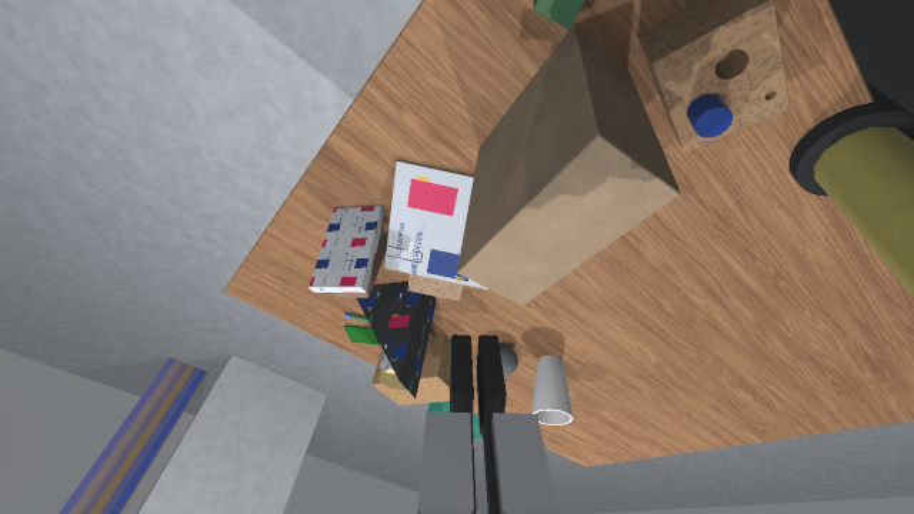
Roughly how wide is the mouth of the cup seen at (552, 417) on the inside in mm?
61 mm
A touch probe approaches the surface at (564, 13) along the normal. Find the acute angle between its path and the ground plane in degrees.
90 deg
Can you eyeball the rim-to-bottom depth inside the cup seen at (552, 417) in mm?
105 mm
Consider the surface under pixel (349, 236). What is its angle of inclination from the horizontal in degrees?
78 deg
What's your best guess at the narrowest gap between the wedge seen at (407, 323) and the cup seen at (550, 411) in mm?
229 mm
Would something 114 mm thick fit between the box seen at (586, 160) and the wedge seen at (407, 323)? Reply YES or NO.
YES
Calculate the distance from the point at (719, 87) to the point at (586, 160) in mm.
167 mm
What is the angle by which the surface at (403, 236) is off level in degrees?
18 deg
